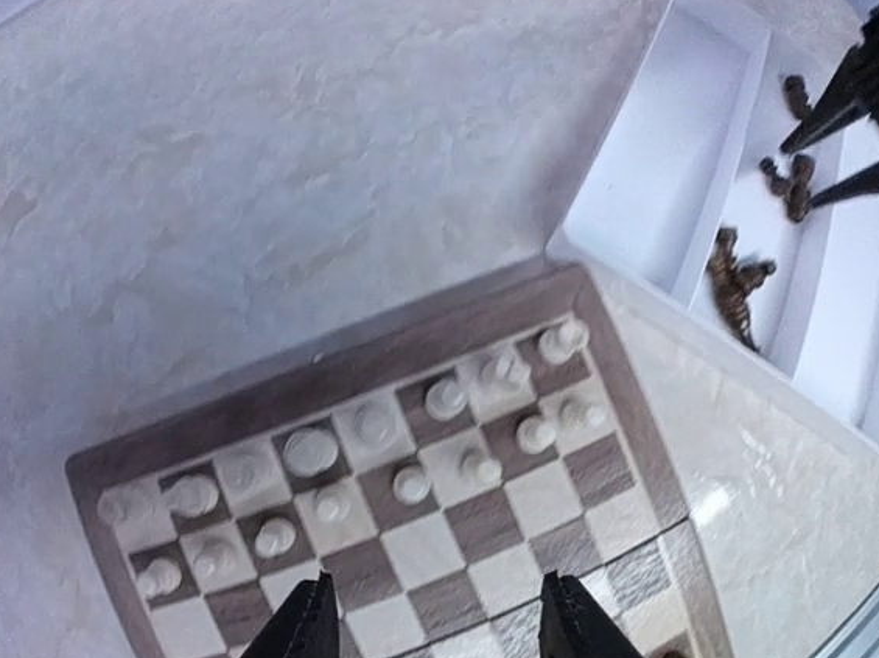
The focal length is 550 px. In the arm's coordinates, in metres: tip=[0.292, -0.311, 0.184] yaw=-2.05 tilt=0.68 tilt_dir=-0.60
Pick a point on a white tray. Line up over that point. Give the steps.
White tray: at (836, 318)
Going straight down, the gripper lands at: (406, 516)
Gap right in the picture ~ 0.295 m
Gap up in the picture ~ 0.098 m
Picture right, in the arm's axes = (cos(yaw), sin(yaw)) = (cos(-2.05), sin(-2.05)) = (-0.461, -0.887)
Picture up, in the arm's axes = (-sin(yaw), cos(yaw)) = (0.887, -0.461)
Move = gap right * picture right + gap up * picture up = 0.295 * (-0.461, -0.887) + 0.098 * (0.887, -0.461) = (-0.049, -0.307) m
New position = tip + move = (0.292, -0.311) + (-0.049, -0.307) = (0.243, -0.618) m
Distance to move = sqrt((-0.049)**2 + (-0.307)**2) = 0.311 m
Lined up before moving (within 0.02 m)? 0.311 >= 0.02, so no
